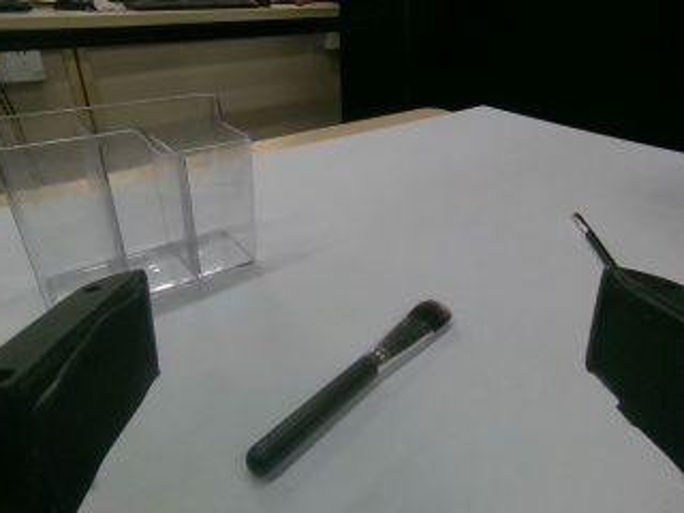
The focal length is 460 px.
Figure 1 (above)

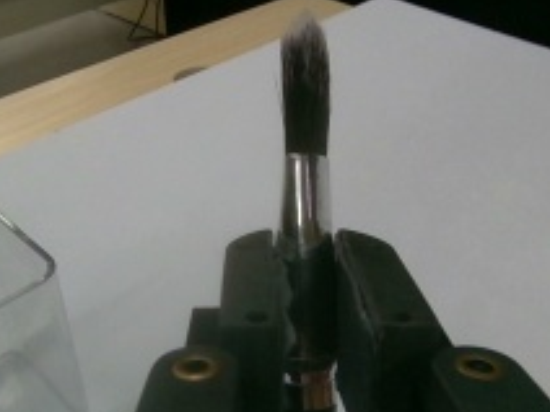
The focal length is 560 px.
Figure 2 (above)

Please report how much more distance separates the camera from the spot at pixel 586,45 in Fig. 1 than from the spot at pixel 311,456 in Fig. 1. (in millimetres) Roughly 844 mm
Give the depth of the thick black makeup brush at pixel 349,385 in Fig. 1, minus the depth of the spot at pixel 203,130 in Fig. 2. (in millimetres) -166 mm
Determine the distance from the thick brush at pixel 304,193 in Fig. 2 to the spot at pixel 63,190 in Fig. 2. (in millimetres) Roughly 259 mm
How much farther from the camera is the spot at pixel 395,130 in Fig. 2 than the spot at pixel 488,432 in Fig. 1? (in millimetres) 196 mm
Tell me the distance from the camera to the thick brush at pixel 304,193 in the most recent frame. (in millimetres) Roughly 85 mm
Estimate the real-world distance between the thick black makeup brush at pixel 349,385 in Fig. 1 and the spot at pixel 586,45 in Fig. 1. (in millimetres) Roughly 1110 mm
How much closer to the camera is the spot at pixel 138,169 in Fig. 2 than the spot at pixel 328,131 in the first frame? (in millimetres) 320 mm
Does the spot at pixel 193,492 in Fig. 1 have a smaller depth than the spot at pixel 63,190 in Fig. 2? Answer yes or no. Yes
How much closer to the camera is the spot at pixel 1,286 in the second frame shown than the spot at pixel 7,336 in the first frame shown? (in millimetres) 44 mm
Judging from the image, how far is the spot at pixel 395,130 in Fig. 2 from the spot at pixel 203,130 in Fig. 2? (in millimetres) Roughly 133 mm
